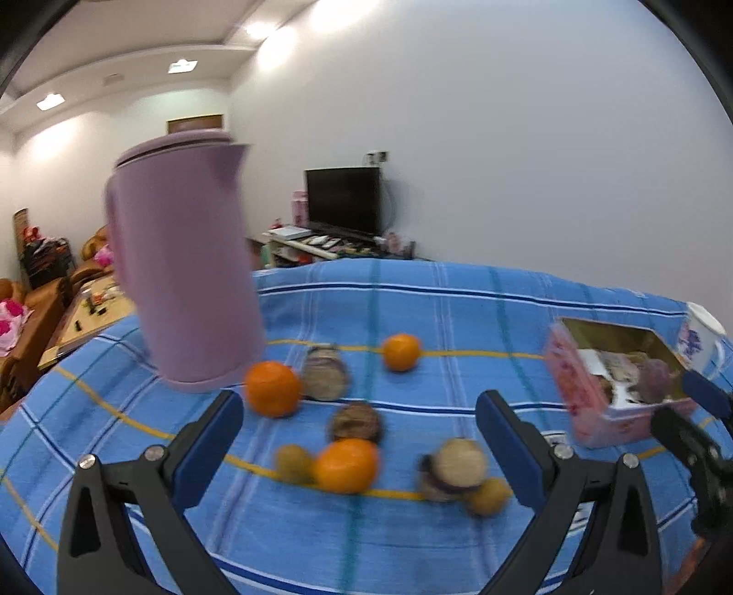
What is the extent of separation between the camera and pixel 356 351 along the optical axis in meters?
0.294

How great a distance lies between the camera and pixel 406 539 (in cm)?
12.5

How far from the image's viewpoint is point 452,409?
0.724ft

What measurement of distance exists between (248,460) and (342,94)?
2.308 meters

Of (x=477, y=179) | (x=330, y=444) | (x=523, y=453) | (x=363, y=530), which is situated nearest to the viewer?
(x=523, y=453)

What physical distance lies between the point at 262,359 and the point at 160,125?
4.498 meters

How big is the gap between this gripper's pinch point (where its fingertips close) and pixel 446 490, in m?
0.088

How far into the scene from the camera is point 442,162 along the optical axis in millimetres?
1369

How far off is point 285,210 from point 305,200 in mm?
680

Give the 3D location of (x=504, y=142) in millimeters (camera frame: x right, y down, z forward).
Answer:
(732, -855, 1071)

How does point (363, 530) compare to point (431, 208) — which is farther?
point (431, 208)

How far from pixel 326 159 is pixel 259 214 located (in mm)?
1503

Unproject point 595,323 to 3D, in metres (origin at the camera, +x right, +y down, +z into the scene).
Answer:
(0.293, 0.013, 0.254)

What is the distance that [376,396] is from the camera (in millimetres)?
238

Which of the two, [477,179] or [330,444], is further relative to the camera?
[477,179]

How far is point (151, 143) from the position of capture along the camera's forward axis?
0.449 ft

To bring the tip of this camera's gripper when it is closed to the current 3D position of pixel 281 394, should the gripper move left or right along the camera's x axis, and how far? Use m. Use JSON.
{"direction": "left", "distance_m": 0.059}

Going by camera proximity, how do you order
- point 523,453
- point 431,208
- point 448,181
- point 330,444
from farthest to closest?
1. point 431,208
2. point 448,181
3. point 330,444
4. point 523,453

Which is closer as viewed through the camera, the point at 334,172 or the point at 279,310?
the point at 279,310

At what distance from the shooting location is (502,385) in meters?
0.241

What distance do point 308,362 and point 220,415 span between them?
14.5cm

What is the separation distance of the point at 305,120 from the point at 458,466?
2680mm

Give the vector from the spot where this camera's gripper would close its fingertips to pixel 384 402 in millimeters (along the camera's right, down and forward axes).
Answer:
(22, 42, 99)

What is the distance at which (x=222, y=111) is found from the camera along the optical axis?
3.114 metres

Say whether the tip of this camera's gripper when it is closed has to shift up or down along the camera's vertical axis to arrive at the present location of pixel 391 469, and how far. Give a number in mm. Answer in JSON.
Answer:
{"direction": "down", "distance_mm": 75}

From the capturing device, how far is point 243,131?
292.9 cm

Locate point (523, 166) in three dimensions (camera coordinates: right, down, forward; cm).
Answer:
(80.7, -71.7, 105.5)
